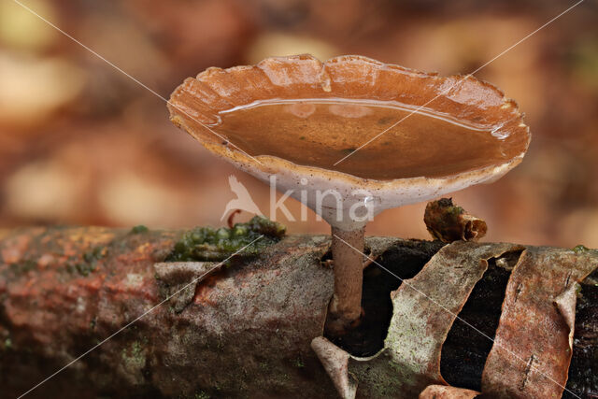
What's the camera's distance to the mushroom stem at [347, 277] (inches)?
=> 3.2 in
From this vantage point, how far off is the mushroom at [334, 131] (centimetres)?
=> 8.3 cm
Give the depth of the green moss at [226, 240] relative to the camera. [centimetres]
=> 9.2 cm
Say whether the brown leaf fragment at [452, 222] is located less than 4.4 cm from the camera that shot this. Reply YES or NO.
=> NO
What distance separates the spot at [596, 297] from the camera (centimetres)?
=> 7.2 cm
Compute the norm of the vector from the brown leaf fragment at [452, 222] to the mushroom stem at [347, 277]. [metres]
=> 0.019 m
